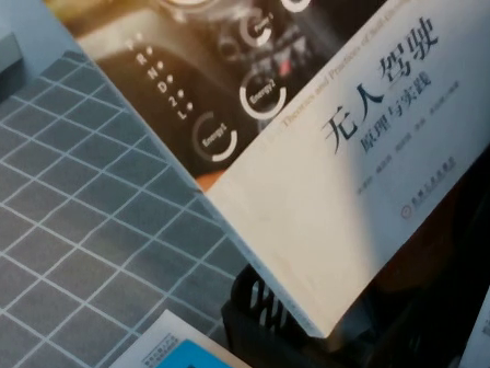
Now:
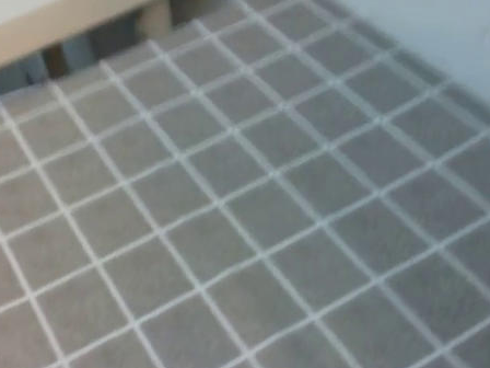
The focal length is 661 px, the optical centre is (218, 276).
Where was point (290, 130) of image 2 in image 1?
[105, 147]
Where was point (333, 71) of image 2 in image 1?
[119, 106]
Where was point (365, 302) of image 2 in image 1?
[184, 230]
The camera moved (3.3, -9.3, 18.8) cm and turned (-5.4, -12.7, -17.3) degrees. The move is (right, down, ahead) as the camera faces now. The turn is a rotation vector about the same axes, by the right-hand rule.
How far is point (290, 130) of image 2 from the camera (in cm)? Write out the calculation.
In image 1: (105, 147)
Lens distortion: small
Without the rotation = (105, 147) rotated by (5.4, 12.7, 17.3) degrees = (303, 76)
Parallax in y = 76 - 130 = -54 px
Pixels from centre = 76 - 276 = -200 px
Depth = (focal length · move down - pixels from centre · move ahead) / parallax = (661 · (-9.3) - (-200) · 18.8) / (-54) = (-6147.3 - (-3760)) / (-54) = -2387.3 / (-54) = 44.2 cm
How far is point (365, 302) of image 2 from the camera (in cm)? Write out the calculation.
In image 1: (184, 230)
Lens distortion: small
Without the rotation = (184, 230) rotated by (5.4, 12.7, 17.3) degrees = (355, 180)
Parallax in y = 180 - 302 = -122 px
Pixels from centre = 180 - 276 = -96 px
Depth = (focal length · move down - pixels from centre · move ahead) / parallax = (661 · (-9.3) - (-96) · 18.8) / (-122) = (-6147.3 - (-1804.8)) / (-122) = -4342.5 / (-122) = 35.6 cm
